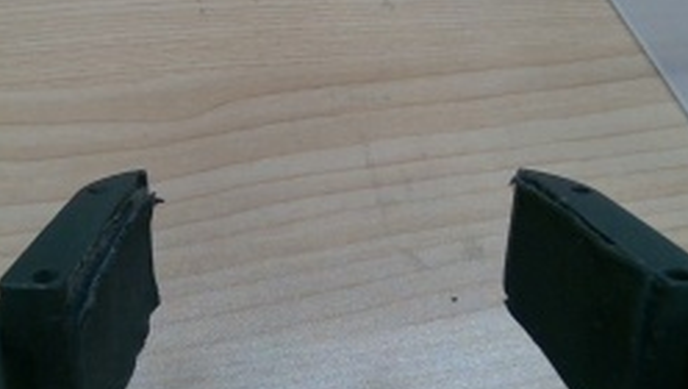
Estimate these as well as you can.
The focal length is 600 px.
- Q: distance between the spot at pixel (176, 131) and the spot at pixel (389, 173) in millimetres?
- 63 millimeters.
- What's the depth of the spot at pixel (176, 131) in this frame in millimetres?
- 171 millimeters.
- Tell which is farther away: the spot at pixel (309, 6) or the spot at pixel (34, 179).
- The spot at pixel (309, 6).
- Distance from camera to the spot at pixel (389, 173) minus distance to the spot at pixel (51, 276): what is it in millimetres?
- 107 millimeters.
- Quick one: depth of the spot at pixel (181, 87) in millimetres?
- 180 millimeters.
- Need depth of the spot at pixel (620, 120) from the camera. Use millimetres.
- 198 millimeters.
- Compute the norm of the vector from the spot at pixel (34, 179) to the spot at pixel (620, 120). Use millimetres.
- 176 millimeters.
